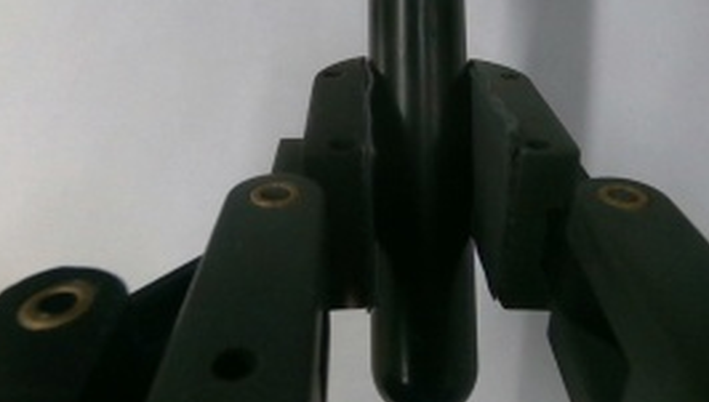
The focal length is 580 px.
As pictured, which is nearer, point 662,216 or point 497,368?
point 662,216

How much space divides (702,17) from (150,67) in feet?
0.593

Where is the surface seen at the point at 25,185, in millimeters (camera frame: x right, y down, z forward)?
(-132, -7, 238)

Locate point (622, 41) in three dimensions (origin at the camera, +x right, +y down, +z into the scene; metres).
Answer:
(0.065, -0.039, 0.135)

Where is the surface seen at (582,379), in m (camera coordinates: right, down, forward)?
(0.030, 0.024, 0.077)

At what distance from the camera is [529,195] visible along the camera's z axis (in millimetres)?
82

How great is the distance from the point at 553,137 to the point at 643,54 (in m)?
0.068

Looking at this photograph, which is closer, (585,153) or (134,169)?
(585,153)

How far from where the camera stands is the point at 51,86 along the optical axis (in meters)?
0.244

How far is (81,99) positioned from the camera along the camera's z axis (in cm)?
23.3

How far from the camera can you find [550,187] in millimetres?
81

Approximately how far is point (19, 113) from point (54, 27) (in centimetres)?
4.0

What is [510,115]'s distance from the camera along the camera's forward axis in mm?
89

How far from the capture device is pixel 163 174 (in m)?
0.201

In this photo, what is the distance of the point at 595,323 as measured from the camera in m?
0.071

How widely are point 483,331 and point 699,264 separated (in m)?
0.076

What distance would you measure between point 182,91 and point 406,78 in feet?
0.409

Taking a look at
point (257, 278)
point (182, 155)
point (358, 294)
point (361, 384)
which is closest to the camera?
point (257, 278)

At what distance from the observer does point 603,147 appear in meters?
0.133

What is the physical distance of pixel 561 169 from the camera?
8.0 centimetres

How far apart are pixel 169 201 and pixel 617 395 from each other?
0.162 m

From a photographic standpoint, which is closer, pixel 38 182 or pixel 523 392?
pixel 523 392

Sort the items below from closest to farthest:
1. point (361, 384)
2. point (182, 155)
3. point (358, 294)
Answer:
point (358, 294) < point (361, 384) < point (182, 155)
